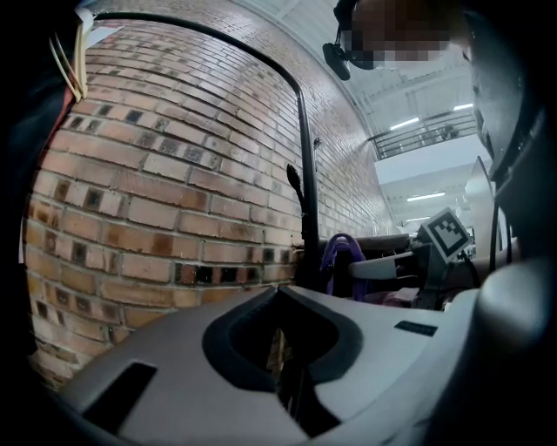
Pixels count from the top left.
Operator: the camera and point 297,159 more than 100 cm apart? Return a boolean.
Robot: false
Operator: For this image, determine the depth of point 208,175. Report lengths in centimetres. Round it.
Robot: I'd say 33 cm.
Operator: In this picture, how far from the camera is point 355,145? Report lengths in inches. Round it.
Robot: 62 in, roughly.
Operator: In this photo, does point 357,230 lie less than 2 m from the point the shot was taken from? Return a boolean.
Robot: true
